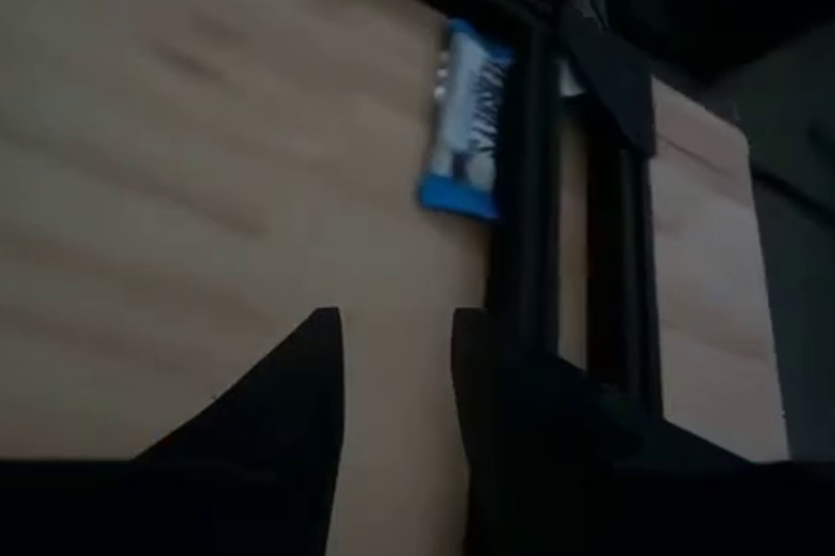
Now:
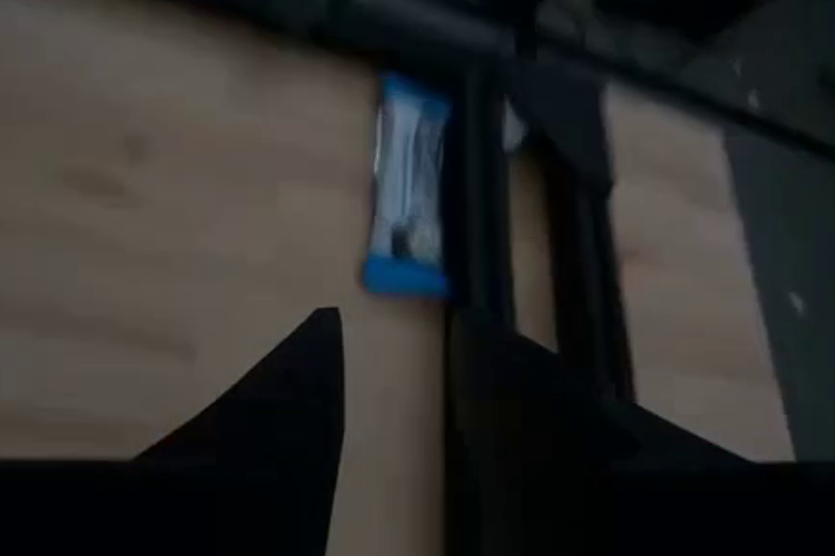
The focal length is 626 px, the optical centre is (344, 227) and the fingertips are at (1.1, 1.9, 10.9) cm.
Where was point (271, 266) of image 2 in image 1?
[335, 168]
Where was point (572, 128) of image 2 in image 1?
[622, 98]
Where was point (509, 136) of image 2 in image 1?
[565, 94]
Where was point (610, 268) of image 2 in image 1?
[647, 228]
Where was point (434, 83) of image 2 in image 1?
[498, 36]
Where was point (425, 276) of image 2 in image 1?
[478, 201]
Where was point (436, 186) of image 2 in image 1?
[494, 126]
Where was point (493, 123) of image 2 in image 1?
[552, 80]
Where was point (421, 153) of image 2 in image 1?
[483, 95]
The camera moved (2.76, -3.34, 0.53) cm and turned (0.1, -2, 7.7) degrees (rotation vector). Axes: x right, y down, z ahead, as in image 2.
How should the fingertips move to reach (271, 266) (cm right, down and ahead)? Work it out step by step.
In image 1: (335, 168)
Lens distortion: small
With the camera's turn undone = (335, 168) rotated by (-0.1, 2, -7.7) degrees = (349, 169)
Parallax in y = 169 - 266 = -97 px
Pixels from centre = 169 - 227 = -58 px
Depth = (focal length * move down - pixels from centre * move ahead) / parallax = (626 * (-3.34) - (-58) * 0.53) / (-97) = (-2090.84 - (-30.74)) / (-97) = -2060.1 / (-97) = 21.2 cm
Right of the camera = (x - centre x) * depth / focal length = (271 - 344) * 21.2 / 626 = -2.5 cm
Down from the camera = (y - centre y) * depth / focal length = (266 - 227) * 21.2 / 626 = 1.3 cm
From the fingertips = (right, down, depth) - fingertips = (-2.5, 1.3, 21.2) - (1.1, 1.9, 10.9) = (-3.6, -0.6, 10.3) cm
If I closed now, would that point be between the fingertips? no
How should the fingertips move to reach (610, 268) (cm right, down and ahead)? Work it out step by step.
In image 1: (647, 228)
Lens distortion: small
With the camera's turn undone = (647, 228) rotated by (-0.1, 2, -7.7) degrees = (672, 186)
Parallax in y = 186 - 268 = -82 px
Pixels from centre = 186 - 227 = -41 px
Depth = (focal length * move down - pixels from centre * move ahead) / parallax = (626 * (-3.34) - (-41) * 0.53) / (-82) = (-2090.84 - (-21.73)) / (-82) = -2069.11 / (-82) = 25.2 cm
Right of the camera = (x - centre x) * depth / focal length = (610 - 344) * 25.2 / 626 = 10.7 cm
Down from the camera = (y - centre y) * depth / focal length = (268 - 227) * 25.2 / 626 = 1.7 cm
From the fingertips = (right, down, depth) - fingertips = (10.7, 1.7, 25.2) - (1.1, 1.9, 10.9) = (9.6, -0.2, 14.3) cm
If I closed now, would that point be between the fingertips? no
